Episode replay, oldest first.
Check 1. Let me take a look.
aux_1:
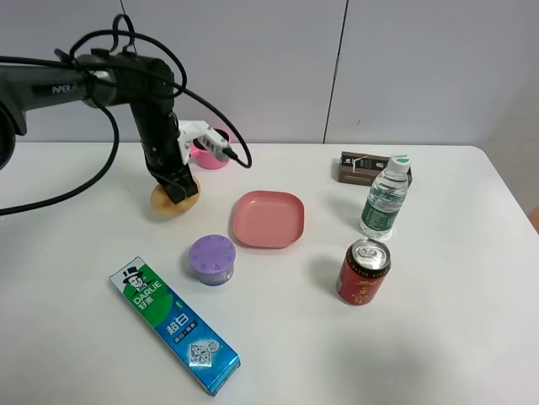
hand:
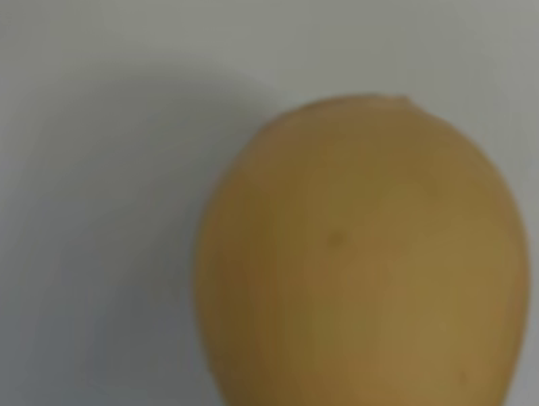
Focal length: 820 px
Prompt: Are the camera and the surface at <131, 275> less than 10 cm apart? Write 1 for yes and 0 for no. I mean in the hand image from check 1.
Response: 0

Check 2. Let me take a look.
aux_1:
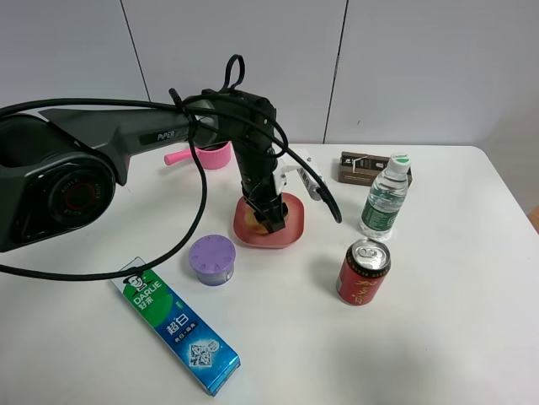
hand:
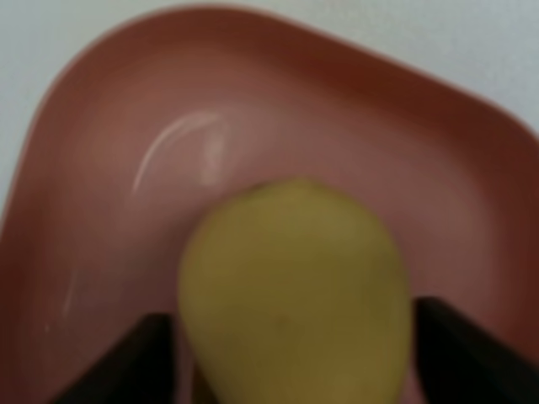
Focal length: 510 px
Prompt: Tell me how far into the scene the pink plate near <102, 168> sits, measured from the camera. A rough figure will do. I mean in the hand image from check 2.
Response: ~15 cm.

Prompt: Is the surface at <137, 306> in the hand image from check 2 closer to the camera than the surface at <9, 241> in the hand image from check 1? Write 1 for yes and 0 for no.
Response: 1

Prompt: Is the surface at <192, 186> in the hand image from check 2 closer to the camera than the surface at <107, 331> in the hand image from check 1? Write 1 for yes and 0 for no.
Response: 1

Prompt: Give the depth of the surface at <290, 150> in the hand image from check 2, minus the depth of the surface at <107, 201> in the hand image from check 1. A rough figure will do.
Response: -3 cm.

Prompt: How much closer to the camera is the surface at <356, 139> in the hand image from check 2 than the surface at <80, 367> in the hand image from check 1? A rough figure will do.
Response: 5 cm.

